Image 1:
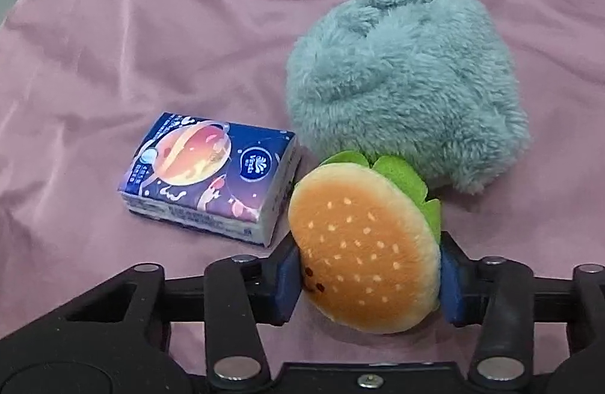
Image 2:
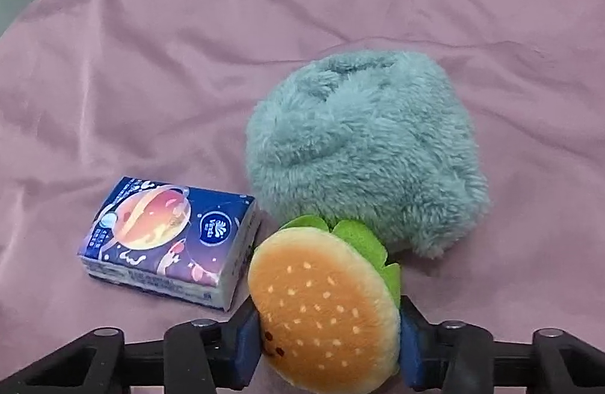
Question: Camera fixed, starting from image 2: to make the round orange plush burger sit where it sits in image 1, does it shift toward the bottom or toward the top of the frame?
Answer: toward the top

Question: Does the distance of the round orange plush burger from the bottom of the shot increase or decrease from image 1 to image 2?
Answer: decrease

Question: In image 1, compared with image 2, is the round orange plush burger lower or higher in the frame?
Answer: higher

